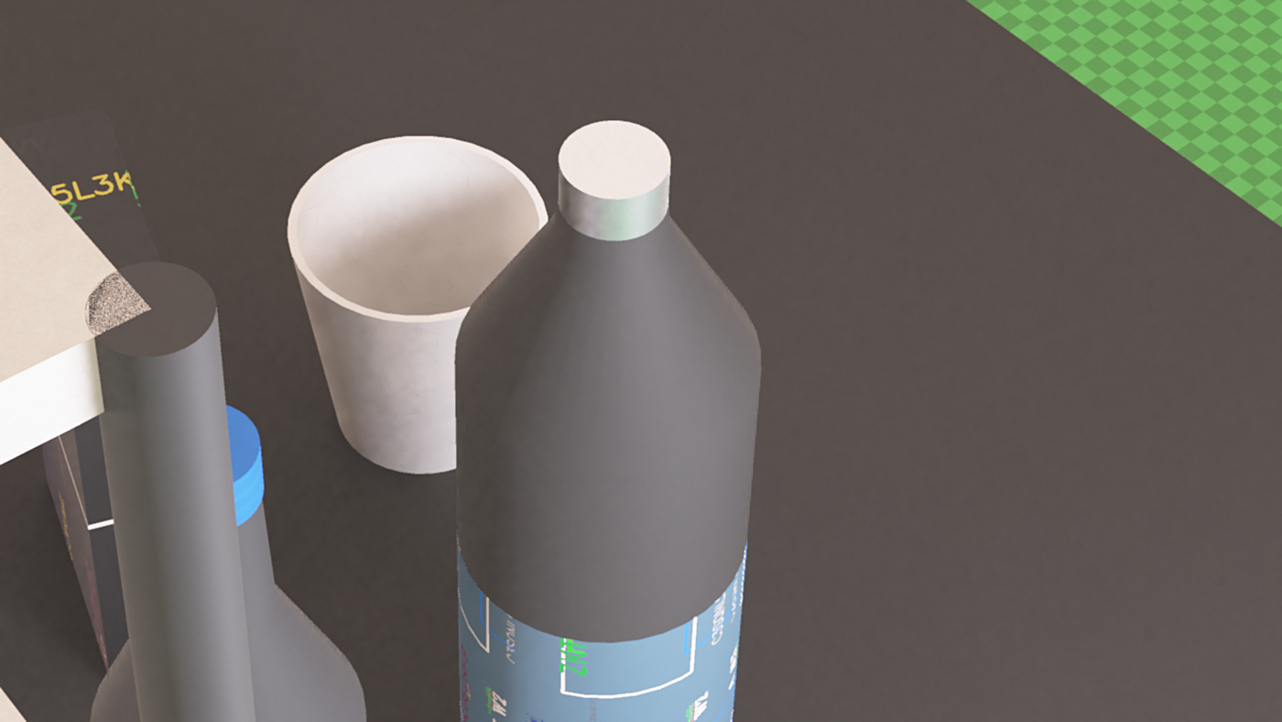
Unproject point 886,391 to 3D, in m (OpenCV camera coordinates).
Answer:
(0.093, 0.012, 1.269)

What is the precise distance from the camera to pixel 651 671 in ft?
3.30

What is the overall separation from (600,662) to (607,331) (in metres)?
0.13

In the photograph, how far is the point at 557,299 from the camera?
0.92 m

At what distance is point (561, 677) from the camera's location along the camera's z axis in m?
1.01

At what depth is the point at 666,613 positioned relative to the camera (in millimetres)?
988

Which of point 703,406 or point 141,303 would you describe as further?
point 703,406

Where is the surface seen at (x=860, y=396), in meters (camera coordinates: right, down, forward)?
(0.083, 0.013, 1.267)

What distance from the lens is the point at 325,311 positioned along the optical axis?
1172mm

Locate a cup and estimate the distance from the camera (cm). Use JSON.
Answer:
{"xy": [407, 261], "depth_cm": 124.8}

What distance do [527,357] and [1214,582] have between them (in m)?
0.38

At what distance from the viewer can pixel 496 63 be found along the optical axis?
1.38 m

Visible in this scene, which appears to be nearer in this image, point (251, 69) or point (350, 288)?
point (350, 288)

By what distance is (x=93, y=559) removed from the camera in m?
1.11

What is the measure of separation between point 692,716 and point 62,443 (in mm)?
239

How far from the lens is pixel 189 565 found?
52.7 cm

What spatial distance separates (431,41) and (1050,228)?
268 millimetres

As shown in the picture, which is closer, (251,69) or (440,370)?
(440,370)
